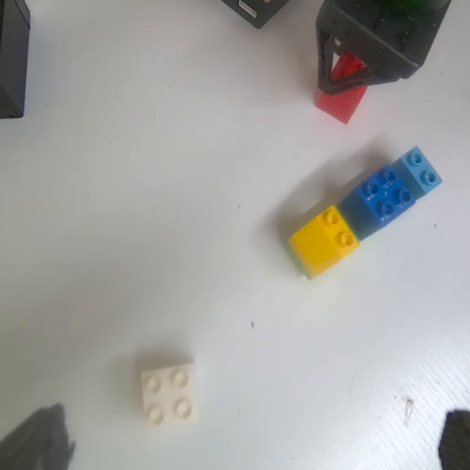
Query: Estimate the white brick's real width, not how big it looks in the image.
A: 0.015 m B: 0.139 m C: 0.031 m D: 0.066 m
Result: C
Query: Depth reading at the white brick?
A: 0.364 m B: 0.226 m C: 0.587 m D: 0.946 m
Result: B
